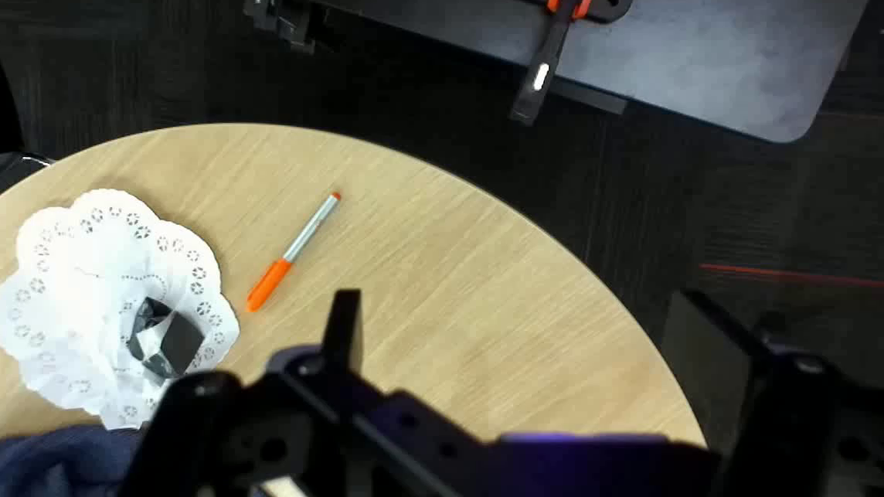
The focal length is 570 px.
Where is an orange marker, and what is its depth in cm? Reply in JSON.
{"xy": [292, 252], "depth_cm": 50.3}
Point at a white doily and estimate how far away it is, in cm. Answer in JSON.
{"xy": [62, 275], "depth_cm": 52.4}
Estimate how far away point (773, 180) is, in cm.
122.3
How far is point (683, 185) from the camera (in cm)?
124.5
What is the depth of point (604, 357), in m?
0.504
